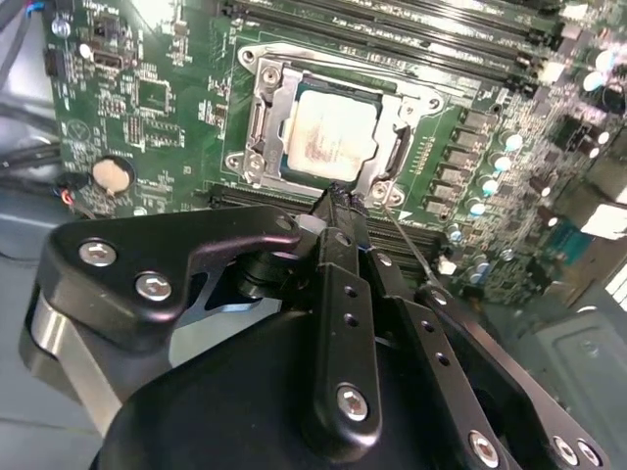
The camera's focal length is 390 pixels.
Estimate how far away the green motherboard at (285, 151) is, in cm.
21.0
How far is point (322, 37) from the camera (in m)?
0.177
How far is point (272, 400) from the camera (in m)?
0.064
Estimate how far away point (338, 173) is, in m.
0.208
